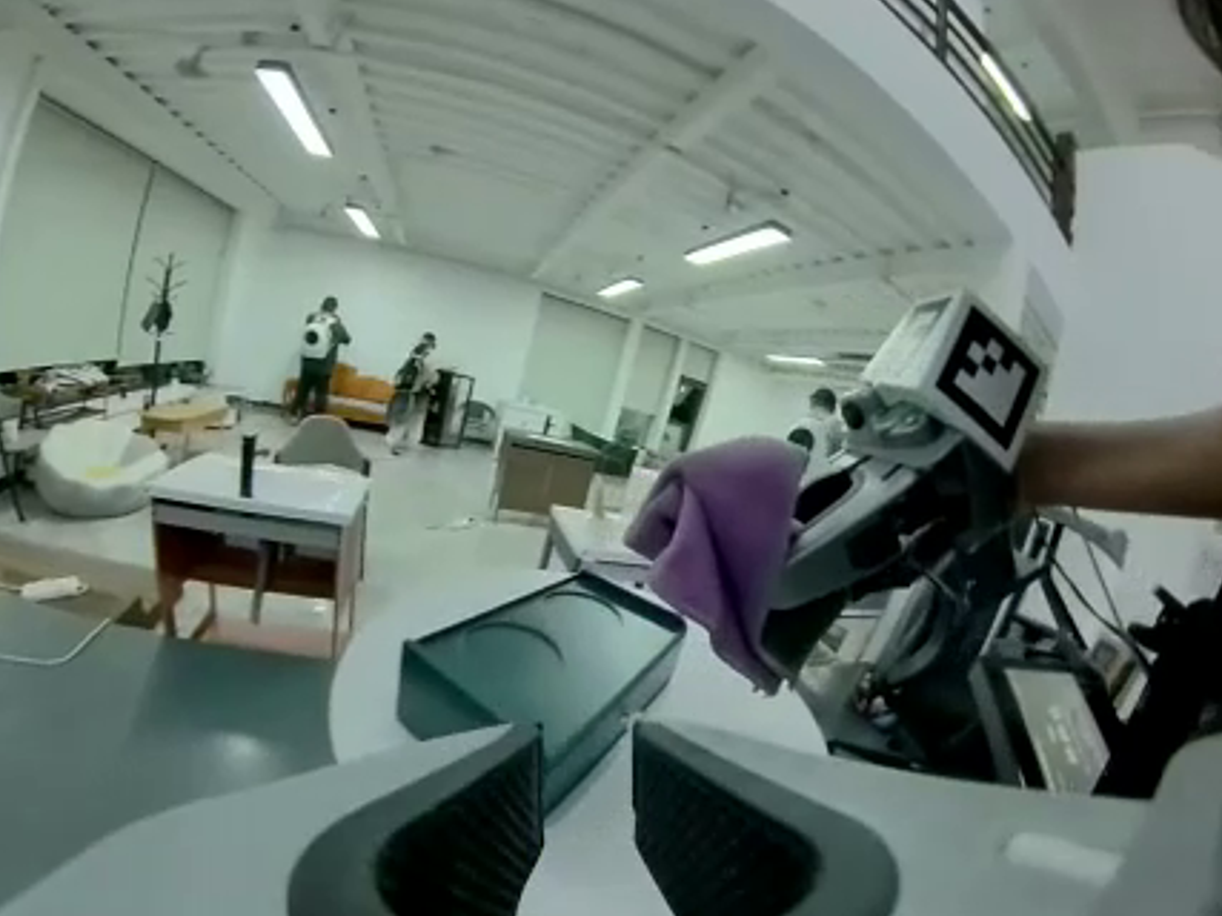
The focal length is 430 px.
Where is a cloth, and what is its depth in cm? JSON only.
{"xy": [719, 539], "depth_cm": 20.2}
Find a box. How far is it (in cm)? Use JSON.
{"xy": [533, 685], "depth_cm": 30.3}
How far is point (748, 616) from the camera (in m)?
0.20
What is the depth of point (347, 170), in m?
3.15
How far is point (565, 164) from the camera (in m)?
2.74
